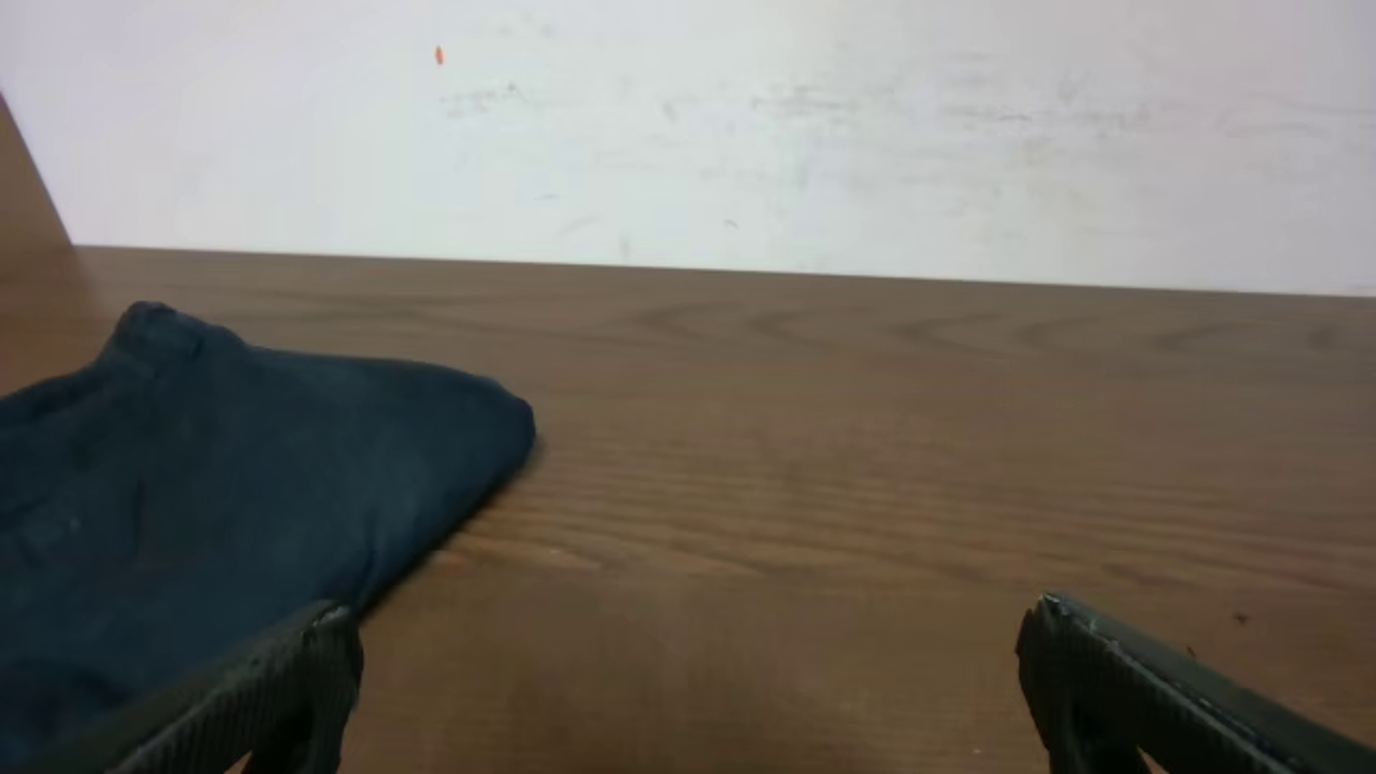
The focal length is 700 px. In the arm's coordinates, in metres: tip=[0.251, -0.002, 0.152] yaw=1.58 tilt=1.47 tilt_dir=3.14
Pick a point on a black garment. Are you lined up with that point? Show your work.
Black garment: pixel (237, 476)
Spot straight below the gripper: below the picture
Error right in the picture: about -0.190 m
Error up in the picture: about 0.174 m
Picture right, in the arm's axes = (cos(yaw), sin(yaw)) = (cos(1.58), sin(1.58)) = (-0.009, 1.000)
Picture up, in the arm's axes = (-sin(yaw), cos(yaw)) = (-1.000, -0.009)
Move = error right * picture right + error up * picture up = -0.190 * (-0.009, 1.000) + 0.174 * (-1.000, -0.009) = (-0.172, -0.192) m
Goal = tip + move = (0.251, -0.002) + (-0.172, -0.192) = (0.079, -0.194) m
Distance to move = sqrt((-0.172)^2 + (-0.192)^2) = 0.258 m
Lined up (within 0.02 m)? 0.258 >= 0.02, so no
